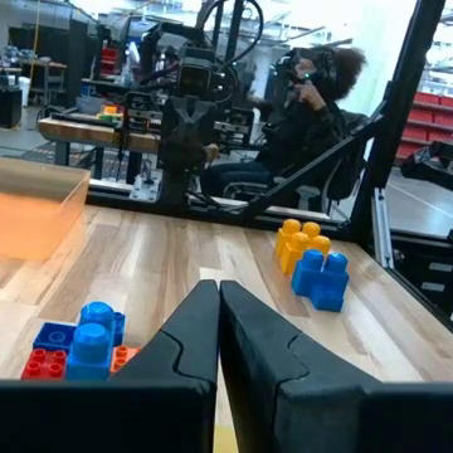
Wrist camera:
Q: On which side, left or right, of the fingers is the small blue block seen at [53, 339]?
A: Pretty sure it's left.
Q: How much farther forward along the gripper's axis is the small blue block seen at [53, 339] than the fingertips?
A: Close to 198 millimetres.
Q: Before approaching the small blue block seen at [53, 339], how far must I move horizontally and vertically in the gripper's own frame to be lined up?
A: Go 123 millimetres to the left and 151 millimetres down.
